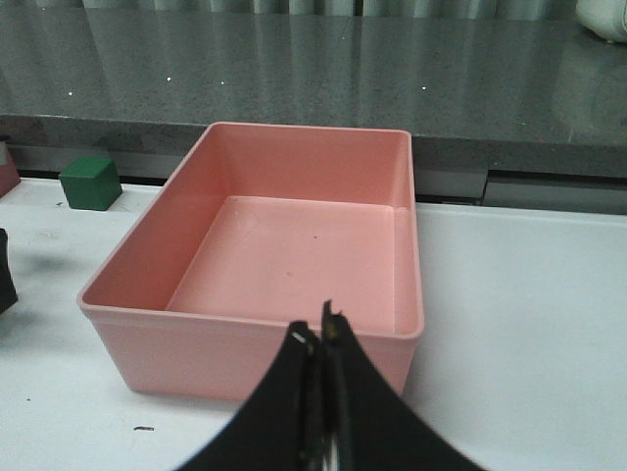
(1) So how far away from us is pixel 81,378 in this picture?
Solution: 405 mm
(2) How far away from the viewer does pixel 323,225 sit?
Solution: 573 mm
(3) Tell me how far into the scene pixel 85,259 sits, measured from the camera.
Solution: 532 mm
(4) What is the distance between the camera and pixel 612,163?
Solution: 546 mm
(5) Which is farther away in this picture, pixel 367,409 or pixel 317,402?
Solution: pixel 317,402
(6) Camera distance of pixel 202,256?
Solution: 525 mm
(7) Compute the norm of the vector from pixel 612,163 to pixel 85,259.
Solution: 595 mm
